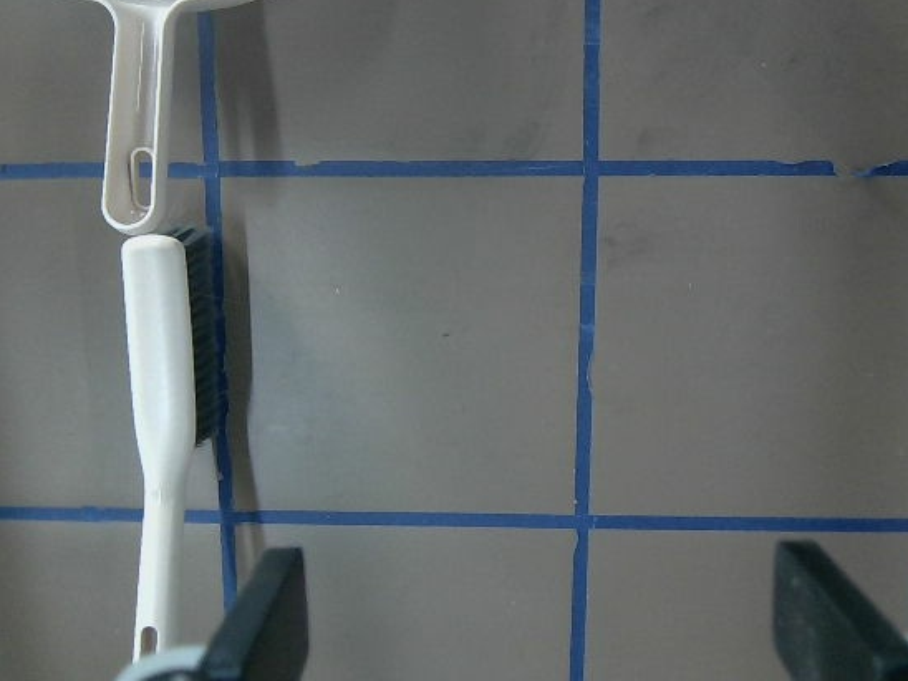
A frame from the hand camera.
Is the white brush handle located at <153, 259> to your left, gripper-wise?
yes
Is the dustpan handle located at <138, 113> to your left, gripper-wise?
yes
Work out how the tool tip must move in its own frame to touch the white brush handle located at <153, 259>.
left by 8.0 inches, up by 1.8 inches and forward by 11.6 inches
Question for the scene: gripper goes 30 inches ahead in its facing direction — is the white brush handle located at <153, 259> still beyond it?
no
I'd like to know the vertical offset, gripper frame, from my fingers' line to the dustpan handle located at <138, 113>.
up by 5.2 inches
